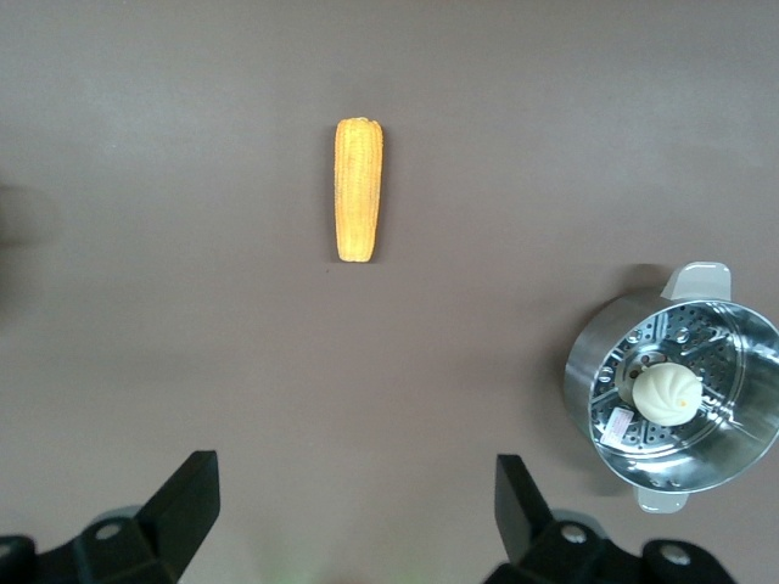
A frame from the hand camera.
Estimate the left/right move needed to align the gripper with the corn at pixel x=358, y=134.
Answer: Left 0.8 inches.
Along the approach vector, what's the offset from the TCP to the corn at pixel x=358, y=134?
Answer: 13.7 inches.
